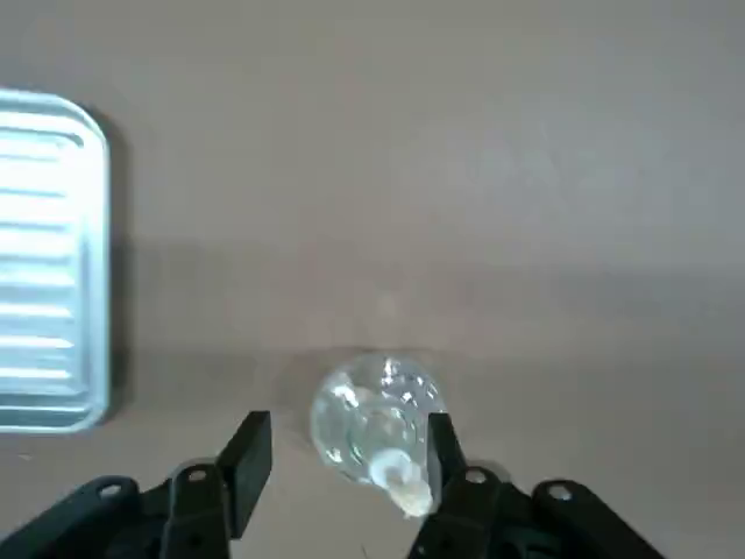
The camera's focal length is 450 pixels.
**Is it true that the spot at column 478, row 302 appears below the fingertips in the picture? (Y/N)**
N

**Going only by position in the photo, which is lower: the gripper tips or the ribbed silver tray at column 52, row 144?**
the gripper tips

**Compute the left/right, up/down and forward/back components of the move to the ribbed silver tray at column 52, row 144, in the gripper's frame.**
18.2 cm left, 11.9 cm up, 11.8 cm forward

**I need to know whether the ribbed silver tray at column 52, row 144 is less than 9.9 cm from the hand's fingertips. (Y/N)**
N

